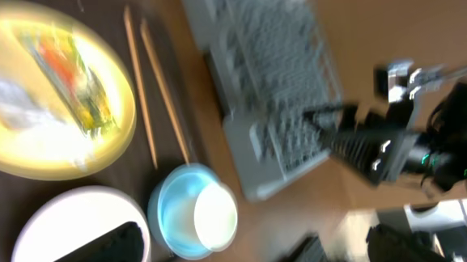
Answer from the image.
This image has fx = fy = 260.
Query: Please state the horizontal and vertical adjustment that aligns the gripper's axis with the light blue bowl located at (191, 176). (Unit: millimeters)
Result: left: 94 millimeters, down: 142 millimeters
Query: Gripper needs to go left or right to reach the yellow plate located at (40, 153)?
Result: left
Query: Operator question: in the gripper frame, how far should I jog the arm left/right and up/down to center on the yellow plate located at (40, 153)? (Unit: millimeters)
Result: left: 229 millimeters, down: 58 millimeters
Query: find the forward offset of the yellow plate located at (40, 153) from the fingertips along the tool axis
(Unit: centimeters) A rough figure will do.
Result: 17 centimeters
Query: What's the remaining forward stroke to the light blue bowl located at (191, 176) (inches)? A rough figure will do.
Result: 10 inches
